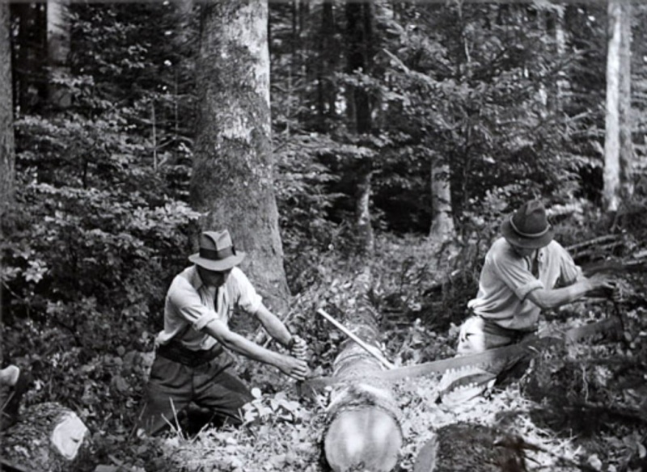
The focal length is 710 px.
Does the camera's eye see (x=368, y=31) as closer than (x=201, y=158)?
No

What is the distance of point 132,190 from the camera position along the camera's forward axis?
20.9 ft

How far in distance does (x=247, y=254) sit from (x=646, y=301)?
410cm

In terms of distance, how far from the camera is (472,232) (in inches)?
265

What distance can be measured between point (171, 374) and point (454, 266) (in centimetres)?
300

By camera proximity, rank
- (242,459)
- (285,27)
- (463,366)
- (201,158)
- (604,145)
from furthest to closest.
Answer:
(285,27) > (604,145) > (201,158) > (463,366) > (242,459)

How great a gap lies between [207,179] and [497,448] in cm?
386

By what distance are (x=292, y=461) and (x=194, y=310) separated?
1076mm

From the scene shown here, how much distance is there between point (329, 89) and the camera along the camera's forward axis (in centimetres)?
1066

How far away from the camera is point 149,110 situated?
759cm

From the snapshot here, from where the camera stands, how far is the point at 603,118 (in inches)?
381

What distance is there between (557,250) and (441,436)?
179 cm

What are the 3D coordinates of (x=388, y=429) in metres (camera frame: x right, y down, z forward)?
(0.34, 1.02, 3.77)

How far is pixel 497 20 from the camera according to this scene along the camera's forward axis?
26.8 feet

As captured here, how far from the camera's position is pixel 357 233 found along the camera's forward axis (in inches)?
384

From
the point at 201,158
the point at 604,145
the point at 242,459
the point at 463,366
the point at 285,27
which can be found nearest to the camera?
the point at 242,459

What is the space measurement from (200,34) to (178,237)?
1.79 metres

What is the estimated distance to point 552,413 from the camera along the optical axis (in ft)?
4.82

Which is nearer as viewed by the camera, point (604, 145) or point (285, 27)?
point (604, 145)

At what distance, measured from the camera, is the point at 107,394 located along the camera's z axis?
16.4ft

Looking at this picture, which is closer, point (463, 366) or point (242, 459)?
point (242, 459)

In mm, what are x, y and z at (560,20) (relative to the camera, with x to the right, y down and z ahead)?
(3325, -3019, 10000)

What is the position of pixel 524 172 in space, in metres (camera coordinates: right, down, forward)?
(1.96, -0.62, 6.97)
